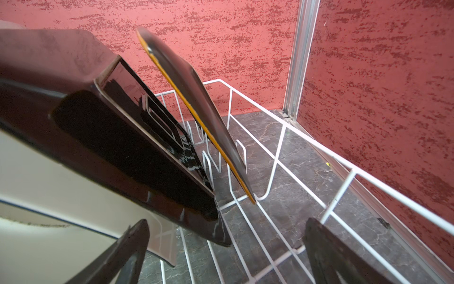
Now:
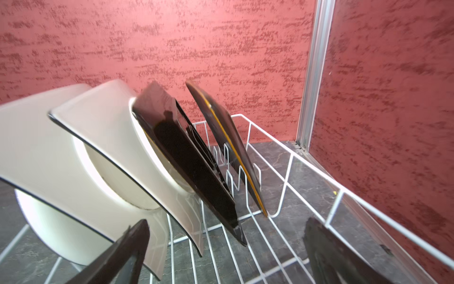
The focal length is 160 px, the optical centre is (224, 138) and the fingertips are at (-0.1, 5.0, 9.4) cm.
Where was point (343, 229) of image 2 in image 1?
[341, 207]
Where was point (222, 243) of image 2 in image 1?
[203, 241]
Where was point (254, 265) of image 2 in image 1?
[242, 266]
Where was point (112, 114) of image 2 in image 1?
out of view
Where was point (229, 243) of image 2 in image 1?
[209, 243]
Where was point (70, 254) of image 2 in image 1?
out of view
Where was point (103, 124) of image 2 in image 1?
out of view
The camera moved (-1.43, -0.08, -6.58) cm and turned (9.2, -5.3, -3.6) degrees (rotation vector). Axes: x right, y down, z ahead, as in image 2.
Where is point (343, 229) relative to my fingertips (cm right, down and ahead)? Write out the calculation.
In image 1: (341, 207)
Lens distortion: small
Without the rotation = (341, 207) rotated by (-9.2, 5.3, 3.6) degrees = (372, 257)
Disparity in x = 372 - 343 = 29 px
Pixels from centre = 372 - 224 = 148 px
Depth = (focal length * move right - pixels from centre * move ahead) / disparity = (160 * (-1.43) - 148 * (-6.58)) / 29 = (-228.8 - (-973.84)) / 29 = 745.04 / 29 = 25.7 cm
Right of the camera: about 19.3 cm
Down from the camera: about 13.7 cm
Offset = (right, down, depth) - fingertips = (19.3, 13.7, 25.7) - (-0.1, 5.0, 9.4) = (19.4, 8.7, 16.3) cm
If I closed now, would that point be between the fingertips? no
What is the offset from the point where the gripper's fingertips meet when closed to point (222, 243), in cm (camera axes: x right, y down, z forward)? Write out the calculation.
In image 1: (203, 241)
Lens distortion: small
Without the rotation = (203, 241) rotated by (-9.2, 5.3, 3.6) degrees = (208, 279)
Disparity in y = 279 - 243 = 36 px
Pixels from centre = 279 - 138 = 141 px
Depth = (focal length * move down - pixels from centre * move ahead) / disparity = (160 * (-0.08) - 141 * (-6.58)) / 36 = (-12.8 - (-927.78)) / 36 = 914.98 / 36 = 25.4 cm
Right of the camera: about -0.2 cm
Down from the camera: about 15.7 cm
Offset = (right, down, depth) - fingertips = (-0.2, 15.7, 25.4) - (-0.1, 5.0, 9.4) = (-0.1, 10.7, 16.0) cm
If I closed now, would that point be between the fingertips? no
